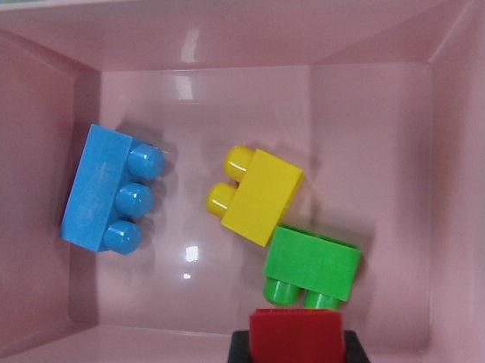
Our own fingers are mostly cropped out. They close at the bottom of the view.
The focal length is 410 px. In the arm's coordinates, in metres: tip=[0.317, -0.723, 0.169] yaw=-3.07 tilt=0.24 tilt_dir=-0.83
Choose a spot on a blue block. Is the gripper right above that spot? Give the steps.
Blue block: pixel (109, 196)
Spot straight below the gripper: (293, 356)
Gap right in the picture ~ -0.151 m
Gap up in the picture ~ 0.085 m
Picture right, in the arm's axes = (cos(yaw), sin(yaw)) = (cos(-3.07), sin(-3.07)) = (-0.997, -0.072)
Picture up, in the arm's axes = (-sin(yaw), cos(yaw)) = (0.072, -0.997)
Move = gap right * picture right + gap up * picture up = -0.151 * (-0.997, -0.072) + 0.085 * (0.072, -0.997) = (0.157, -0.074) m
Goal = tip + move = (0.317, -0.723) + (0.157, -0.074) = (0.474, -0.797) m
Distance to move = sqrt(0.157**2 + (-0.074)**2) = 0.174 m
Lined up (within 0.02 m)? 0.174 >= 0.02, so no
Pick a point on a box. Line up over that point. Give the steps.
Box: pixel (373, 95)
Spot straight below the gripper: (293, 356)
Gap right in the picture ~ 0.053 m
Gap up in the picture ~ 0.159 m
Picture right, in the arm's axes = (cos(yaw), sin(yaw)) = (cos(-3.07), sin(-3.07)) = (-0.997, -0.072)
Picture up, in the arm's axes = (-sin(yaw), cos(yaw)) = (0.072, -0.997)
Move = gap right * picture right + gap up * picture up = 0.053 * (-0.997, -0.072) + 0.159 * (0.072, -0.997) = (-0.041, -0.162) m
Goal = tip + move = (0.317, -0.723) + (-0.041, -0.162) = (0.276, -0.885) m
Distance to move = sqrt((-0.041)**2 + (-0.162)**2) = 0.167 m
Lined up to begin with (within 0.02 m)? 0.167 >= 0.02, so no
